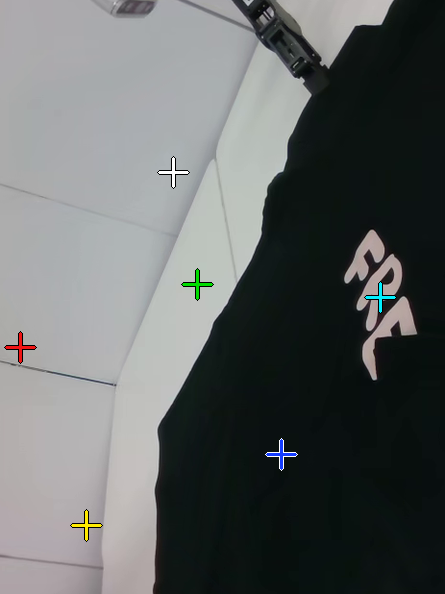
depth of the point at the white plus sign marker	978 millimetres
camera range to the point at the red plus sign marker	1105 millimetres
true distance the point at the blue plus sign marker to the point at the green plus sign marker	407 millimetres
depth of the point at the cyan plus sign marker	385 millimetres
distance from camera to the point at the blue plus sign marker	463 millimetres
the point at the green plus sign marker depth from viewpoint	835 millimetres
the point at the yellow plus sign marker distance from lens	975 millimetres
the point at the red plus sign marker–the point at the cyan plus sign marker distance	872 millimetres
